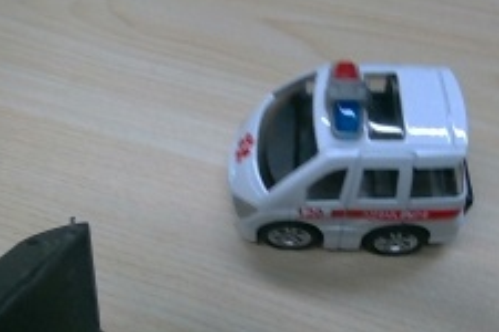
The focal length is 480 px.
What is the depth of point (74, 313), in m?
0.077
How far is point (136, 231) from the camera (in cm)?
14.2
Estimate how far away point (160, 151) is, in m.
0.156
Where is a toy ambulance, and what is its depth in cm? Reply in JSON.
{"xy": [351, 182], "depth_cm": 11.3}
